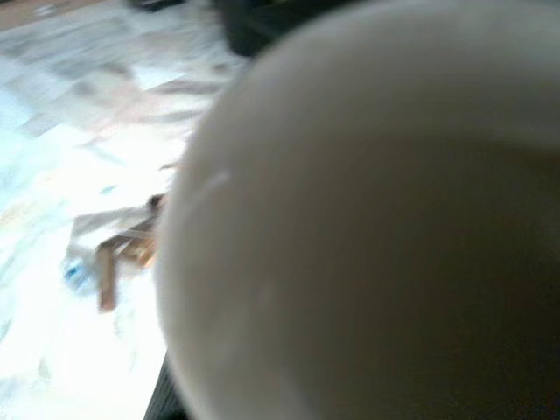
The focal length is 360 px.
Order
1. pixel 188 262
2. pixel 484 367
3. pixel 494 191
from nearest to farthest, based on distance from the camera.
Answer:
pixel 484 367
pixel 494 191
pixel 188 262

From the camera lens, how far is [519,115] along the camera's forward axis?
0.359 ft

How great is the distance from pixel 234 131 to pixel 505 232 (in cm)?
10.4

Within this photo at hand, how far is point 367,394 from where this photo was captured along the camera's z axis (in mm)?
71

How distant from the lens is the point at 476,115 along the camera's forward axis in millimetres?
110

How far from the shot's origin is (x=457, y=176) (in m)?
0.10

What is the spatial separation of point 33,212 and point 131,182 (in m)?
0.27

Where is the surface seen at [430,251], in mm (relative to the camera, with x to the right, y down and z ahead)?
(34, 10, 82)

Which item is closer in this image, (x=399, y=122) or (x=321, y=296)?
(x=321, y=296)

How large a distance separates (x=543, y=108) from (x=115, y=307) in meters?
0.87

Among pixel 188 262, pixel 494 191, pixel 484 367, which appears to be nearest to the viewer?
pixel 484 367

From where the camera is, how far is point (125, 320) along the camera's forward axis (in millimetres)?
787

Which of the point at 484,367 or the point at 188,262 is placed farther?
the point at 188,262

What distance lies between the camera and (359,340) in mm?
74

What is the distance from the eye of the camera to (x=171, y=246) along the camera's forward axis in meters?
0.13

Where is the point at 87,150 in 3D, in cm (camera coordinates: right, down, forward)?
(-62.9, -18.8, 115.1)

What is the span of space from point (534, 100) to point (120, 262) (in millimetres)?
913

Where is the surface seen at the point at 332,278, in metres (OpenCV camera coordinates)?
(0.011, 0.016, 0.081)

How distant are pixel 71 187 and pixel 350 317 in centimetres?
116.5

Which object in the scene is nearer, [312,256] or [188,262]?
[312,256]

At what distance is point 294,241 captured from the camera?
89 millimetres

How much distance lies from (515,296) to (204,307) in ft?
0.24

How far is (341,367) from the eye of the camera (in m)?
0.07
